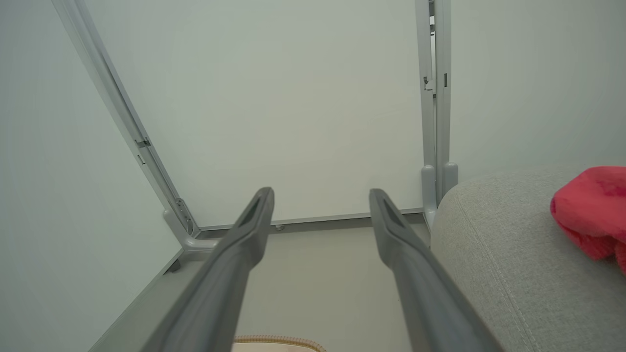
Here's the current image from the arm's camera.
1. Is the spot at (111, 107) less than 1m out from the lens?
yes
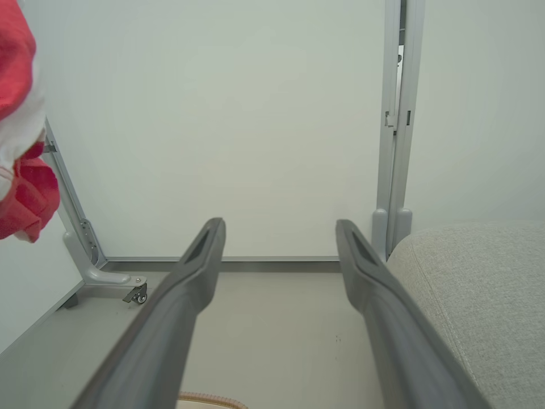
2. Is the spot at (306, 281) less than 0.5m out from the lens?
no
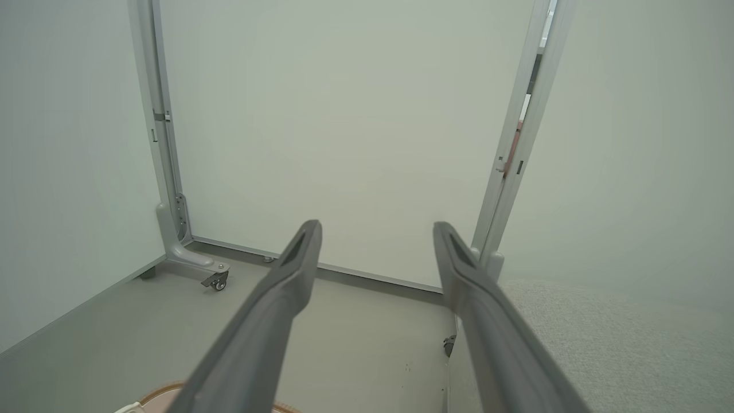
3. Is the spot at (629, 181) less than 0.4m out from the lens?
no
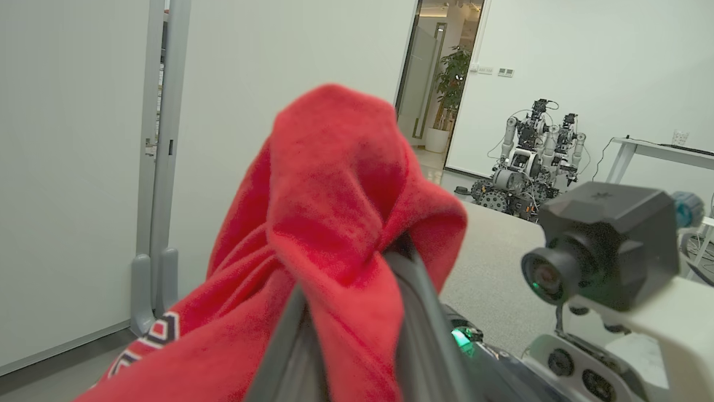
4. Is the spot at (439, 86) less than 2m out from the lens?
no
